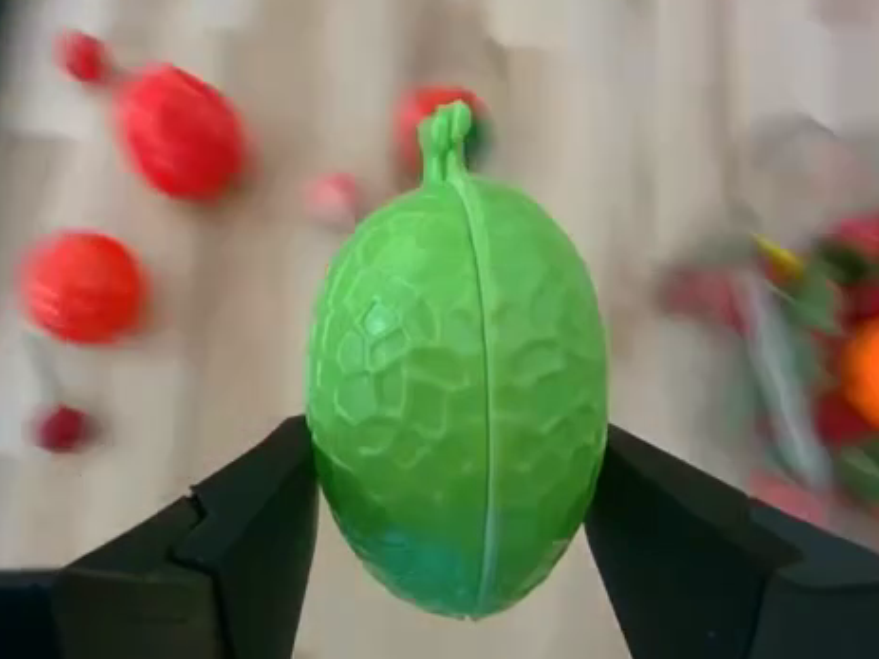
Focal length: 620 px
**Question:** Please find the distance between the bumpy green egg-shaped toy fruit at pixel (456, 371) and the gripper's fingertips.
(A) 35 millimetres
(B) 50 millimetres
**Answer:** (A)

